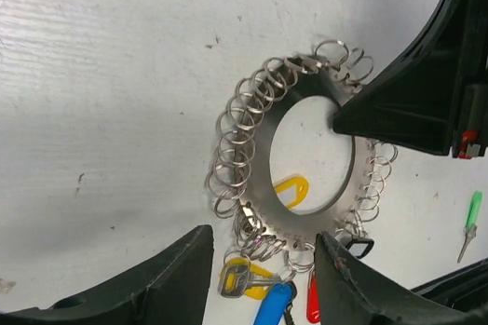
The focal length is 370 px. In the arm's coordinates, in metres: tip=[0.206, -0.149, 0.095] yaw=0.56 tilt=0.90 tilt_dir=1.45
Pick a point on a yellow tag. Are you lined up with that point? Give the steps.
Yellow tag: at (296, 181)
Spot straight below the gripper: (179, 197)
Gap right in the picture ≈ 0.087 m
Gap up in the picture ≈ 0.000 m
Picture right, in the arm's axes = (cos(yaw), sin(yaw)) = (cos(0.56), sin(0.56)) = (0.847, 0.531)
Picture up, in the arm's axes = (-sin(yaw), cos(yaw)) = (-0.531, 0.847)
Move = gap right · picture right + gap up · picture up = 0.087 · (0.847, 0.531) + 0.000 · (-0.531, 0.847) = (0.074, 0.046) m
Goal = tip + move = (0.206, -0.149) + (0.074, 0.046) = (0.280, -0.103) m
Length of the move = √(0.074² + 0.046²) = 0.087 m
Lined up (within 0.02 m)? 0.087 ≥ 0.02, so no
